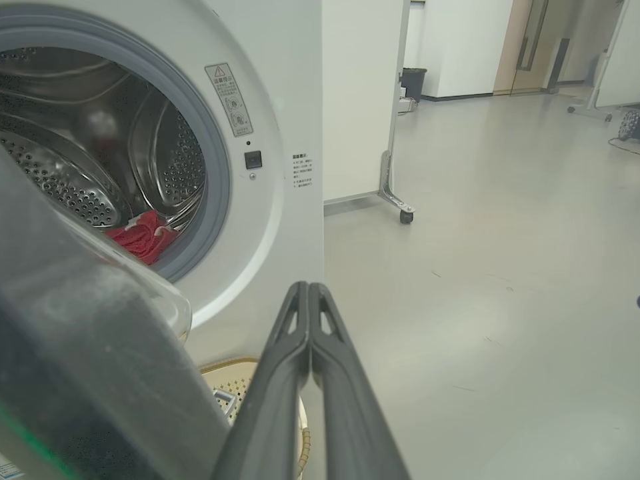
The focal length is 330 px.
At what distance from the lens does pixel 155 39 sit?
0.298 metres

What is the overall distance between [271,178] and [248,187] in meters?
0.031

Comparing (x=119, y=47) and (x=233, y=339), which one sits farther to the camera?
(x=233, y=339)

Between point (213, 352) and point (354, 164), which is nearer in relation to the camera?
point (213, 352)

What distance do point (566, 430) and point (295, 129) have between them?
84.4 cm

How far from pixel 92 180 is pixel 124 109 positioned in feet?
0.493

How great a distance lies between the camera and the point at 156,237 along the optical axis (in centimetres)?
46.4

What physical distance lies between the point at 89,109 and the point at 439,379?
36.27 inches

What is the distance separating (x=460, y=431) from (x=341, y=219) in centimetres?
87.2

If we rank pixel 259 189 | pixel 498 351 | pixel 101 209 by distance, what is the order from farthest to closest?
pixel 498 351
pixel 101 209
pixel 259 189

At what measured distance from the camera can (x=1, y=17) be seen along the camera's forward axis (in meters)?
0.242

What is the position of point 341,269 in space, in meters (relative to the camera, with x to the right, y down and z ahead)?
(0.076, 0.102, 1.139)

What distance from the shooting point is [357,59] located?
3.278 feet

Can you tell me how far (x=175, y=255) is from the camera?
0.438 m

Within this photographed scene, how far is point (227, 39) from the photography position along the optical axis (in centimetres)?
31.9

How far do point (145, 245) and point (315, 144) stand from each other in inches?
11.20

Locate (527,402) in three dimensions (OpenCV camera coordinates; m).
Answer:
(0.482, 0.377, 0.745)

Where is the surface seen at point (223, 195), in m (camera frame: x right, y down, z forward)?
(-0.119, -0.055, 0.402)

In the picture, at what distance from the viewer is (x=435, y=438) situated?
0.640 m

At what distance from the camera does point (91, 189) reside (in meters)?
0.607

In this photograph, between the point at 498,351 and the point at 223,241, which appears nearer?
the point at 223,241

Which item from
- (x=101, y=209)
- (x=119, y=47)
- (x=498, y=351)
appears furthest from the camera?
(x=498, y=351)

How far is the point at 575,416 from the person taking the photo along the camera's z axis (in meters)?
0.724
